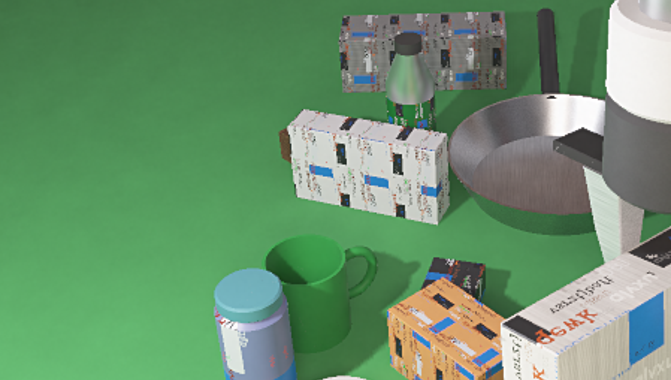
Let me know the depth of point column 487, row 20. Report lengths in m. A rough figure will do.
Looks like 1.5 meters.

What's the front-to-back distance from the jar at column 256, row 343 to the box at column 446, row 48, relative to the camera in m? A rough figure will do.
The box at column 446, row 48 is farther by 0.5 meters.

Looking at this photo, what's the depth of point column 471, row 304 in m? A rough figure will do.
Approximately 1.1 meters.

closer to camera: the mug at column 323, row 299 or point column 396, row 226?
Going with the mug at column 323, row 299.

What depth would a depth sensor at the camera report for point column 510, row 202 in m? A rough figure will do.
I'd say 1.3 meters.

In this picture, how far from the camera is point column 649, row 84 in m? A rough figure will do.
The camera is 0.5 meters from point column 649, row 84.

which is deeper point column 126, row 259 or point column 17, row 147
Point column 17, row 147, I'd say.

